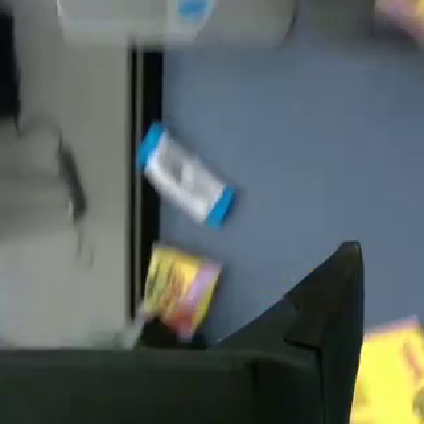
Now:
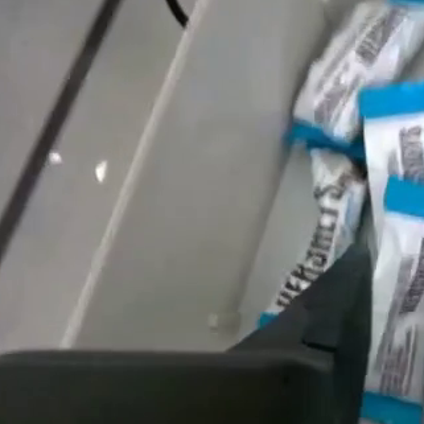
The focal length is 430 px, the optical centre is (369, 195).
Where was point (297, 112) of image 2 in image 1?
out of view
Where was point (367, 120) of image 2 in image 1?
out of view
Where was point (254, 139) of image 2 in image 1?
out of view
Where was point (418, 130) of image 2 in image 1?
out of view
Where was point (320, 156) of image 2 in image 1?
out of view
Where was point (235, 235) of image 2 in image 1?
out of view
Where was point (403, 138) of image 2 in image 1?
out of view
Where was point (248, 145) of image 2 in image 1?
out of view
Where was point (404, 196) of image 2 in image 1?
out of view
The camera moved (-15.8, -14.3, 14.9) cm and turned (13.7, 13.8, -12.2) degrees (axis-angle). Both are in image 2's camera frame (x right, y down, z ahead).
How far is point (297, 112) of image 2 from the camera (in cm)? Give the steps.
Same point in image 1: out of view, so can't triangulate
Depth by eye ≈ 17.3 cm
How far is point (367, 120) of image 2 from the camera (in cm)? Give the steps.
Same point in image 1: out of view, so can't triangulate
Depth by eye ≈ 15.3 cm
